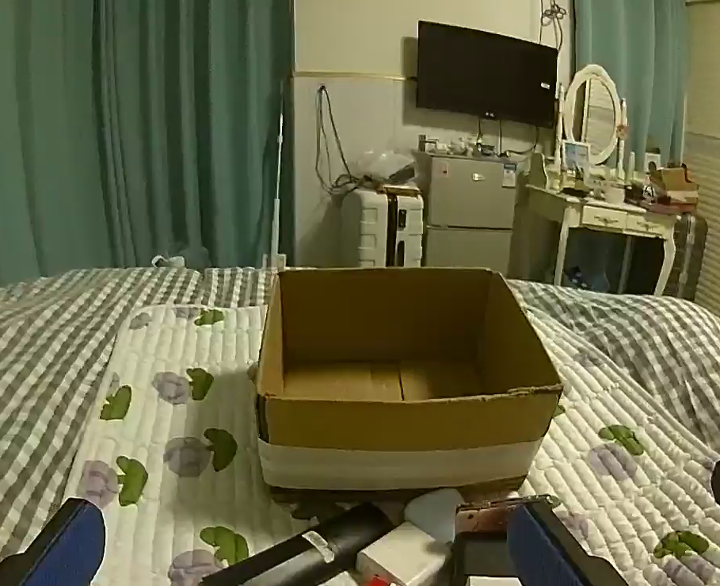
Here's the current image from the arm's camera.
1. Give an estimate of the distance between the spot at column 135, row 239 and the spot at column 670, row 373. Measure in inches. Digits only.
88.5
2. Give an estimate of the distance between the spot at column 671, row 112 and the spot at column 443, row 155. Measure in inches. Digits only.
60.8
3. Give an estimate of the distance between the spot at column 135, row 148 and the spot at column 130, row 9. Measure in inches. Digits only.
27.9
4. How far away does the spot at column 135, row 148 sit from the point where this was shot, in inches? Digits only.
80.4
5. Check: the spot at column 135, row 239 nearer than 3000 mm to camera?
yes
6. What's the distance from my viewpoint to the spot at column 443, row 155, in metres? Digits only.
1.903
